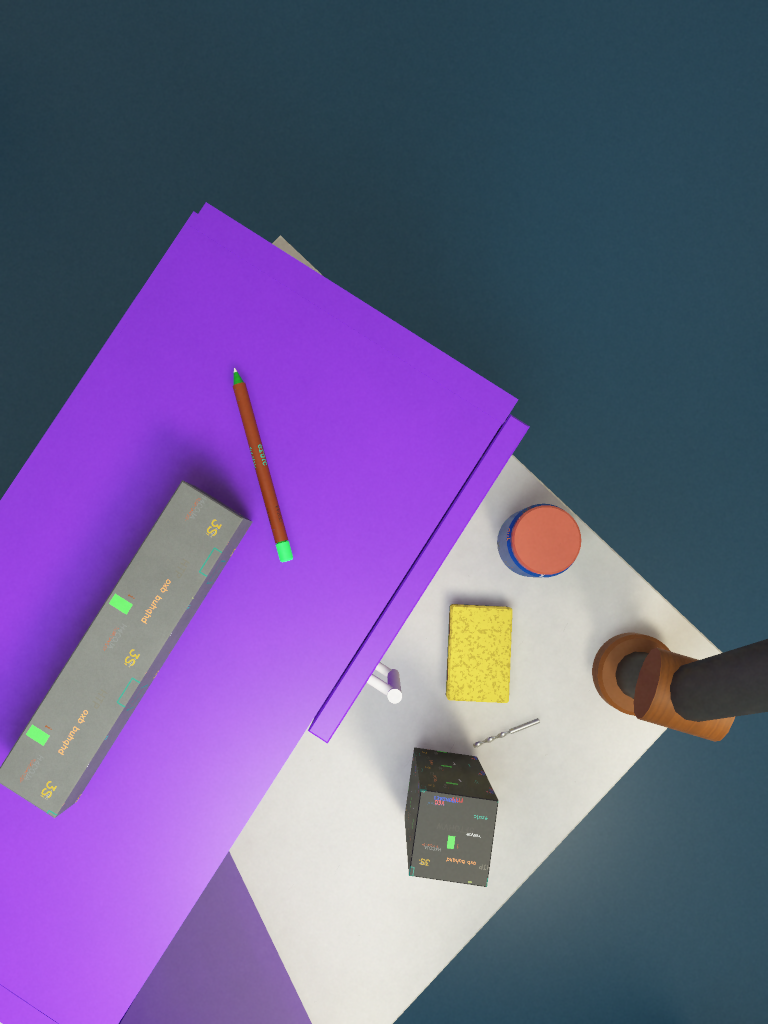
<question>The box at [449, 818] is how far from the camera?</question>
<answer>roughly 82.5 centimetres</answer>
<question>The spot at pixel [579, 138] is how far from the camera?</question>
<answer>roughly 198.3 centimetres</answer>
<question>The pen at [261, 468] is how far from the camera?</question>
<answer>roughly 57.2 centimetres</answer>
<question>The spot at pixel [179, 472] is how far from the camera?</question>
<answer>roughly 58.0 centimetres</answer>
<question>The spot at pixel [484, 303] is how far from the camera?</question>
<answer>roughly 196.2 centimetres</answer>
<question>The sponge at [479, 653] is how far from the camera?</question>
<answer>roughly 100.6 centimetres</answer>
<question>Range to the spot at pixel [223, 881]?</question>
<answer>roughly 94.9 centimetres</answer>
